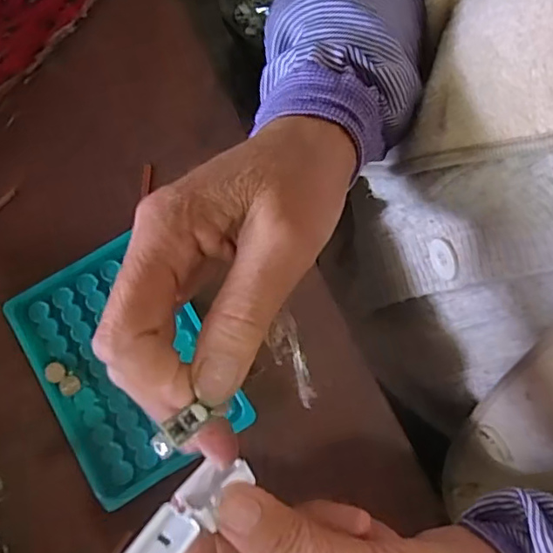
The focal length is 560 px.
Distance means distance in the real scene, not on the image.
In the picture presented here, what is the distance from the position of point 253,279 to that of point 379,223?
19.8 centimetres

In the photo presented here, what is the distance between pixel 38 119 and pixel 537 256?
1.003 feet

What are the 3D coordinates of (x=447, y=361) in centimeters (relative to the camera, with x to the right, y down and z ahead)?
(11.0, 5.3, 36.0)

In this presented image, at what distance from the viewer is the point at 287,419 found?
32.9 cm

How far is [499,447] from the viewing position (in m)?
0.323

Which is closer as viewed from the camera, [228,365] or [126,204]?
[228,365]

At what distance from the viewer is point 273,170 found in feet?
0.664

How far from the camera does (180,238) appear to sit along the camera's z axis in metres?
0.194

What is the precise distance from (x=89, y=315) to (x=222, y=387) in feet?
0.549

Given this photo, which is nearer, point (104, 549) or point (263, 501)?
point (263, 501)

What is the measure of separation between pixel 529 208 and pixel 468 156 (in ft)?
0.119

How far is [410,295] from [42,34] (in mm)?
293

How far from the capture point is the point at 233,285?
19.7 centimetres

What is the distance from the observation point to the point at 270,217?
0.638 ft

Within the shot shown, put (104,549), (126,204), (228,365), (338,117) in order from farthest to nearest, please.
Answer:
(126,204) > (104,549) > (338,117) > (228,365)

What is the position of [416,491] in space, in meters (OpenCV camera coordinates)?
(0.078, 0.118, 0.317)

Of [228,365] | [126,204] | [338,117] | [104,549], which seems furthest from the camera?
[126,204]

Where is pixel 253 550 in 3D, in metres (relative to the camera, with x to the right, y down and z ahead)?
(-0.008, 0.099, 0.211)

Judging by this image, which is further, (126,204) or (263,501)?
(126,204)

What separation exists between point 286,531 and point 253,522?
0.041 ft

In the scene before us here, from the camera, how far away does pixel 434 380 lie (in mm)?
386

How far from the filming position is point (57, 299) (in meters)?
0.337

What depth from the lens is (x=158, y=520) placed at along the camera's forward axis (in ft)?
0.716
